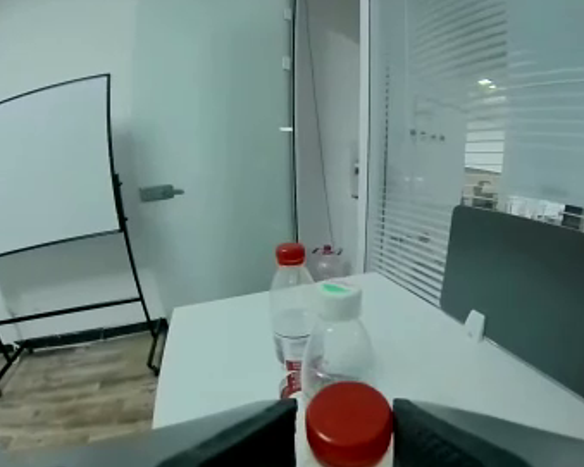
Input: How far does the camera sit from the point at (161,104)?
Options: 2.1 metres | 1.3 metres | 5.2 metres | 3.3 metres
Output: 1.3 metres
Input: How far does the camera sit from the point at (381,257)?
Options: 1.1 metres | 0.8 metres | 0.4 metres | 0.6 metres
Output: 0.8 metres
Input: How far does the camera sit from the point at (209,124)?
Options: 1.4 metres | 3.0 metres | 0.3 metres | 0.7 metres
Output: 1.4 metres
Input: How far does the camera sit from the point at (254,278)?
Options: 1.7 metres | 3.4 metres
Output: 1.7 metres
